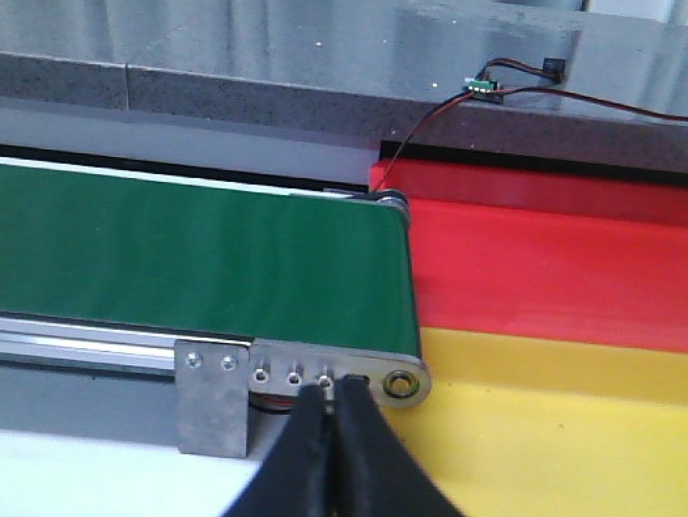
measured depth of the surface at column 157, row 371 - 29.7 cm
the surface at column 123, row 461 range from camera - 30.9 cm
the surface at column 485, row 236 z distance from camera - 54.3 cm
depth reading for the surface at column 103, row 206 - 37.9 cm
